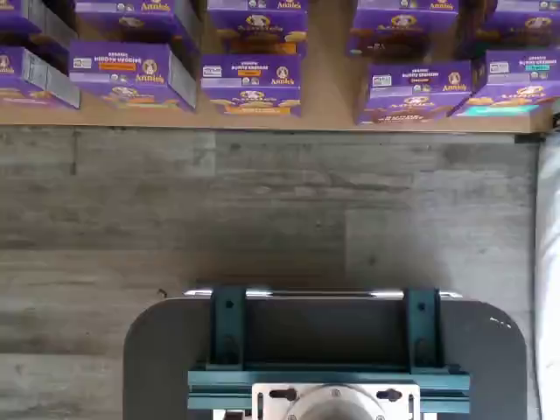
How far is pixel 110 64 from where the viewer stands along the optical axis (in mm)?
730

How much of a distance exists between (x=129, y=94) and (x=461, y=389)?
0.605 meters

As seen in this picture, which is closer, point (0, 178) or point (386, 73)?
point (386, 73)

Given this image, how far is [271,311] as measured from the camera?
66.8 centimetres

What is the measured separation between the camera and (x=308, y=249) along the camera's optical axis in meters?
0.997

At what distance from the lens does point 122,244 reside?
3.302ft

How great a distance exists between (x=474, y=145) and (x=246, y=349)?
0.594 metres

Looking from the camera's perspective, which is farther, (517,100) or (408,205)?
(408,205)

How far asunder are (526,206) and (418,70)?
41.4 cm

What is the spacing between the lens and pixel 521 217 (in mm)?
981

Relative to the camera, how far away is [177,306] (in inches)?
26.26

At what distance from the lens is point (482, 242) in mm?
985

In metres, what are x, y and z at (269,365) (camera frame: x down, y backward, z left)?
(0.176, -0.639, 0.021)

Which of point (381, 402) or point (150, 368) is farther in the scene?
point (150, 368)

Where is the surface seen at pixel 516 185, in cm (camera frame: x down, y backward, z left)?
(-6.2, -98.0, -42.3)

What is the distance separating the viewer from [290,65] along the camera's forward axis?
724 millimetres

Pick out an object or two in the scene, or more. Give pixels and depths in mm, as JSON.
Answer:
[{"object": "grey wood-look floor", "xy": [262, 210], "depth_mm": 998}]

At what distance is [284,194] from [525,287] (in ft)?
1.569
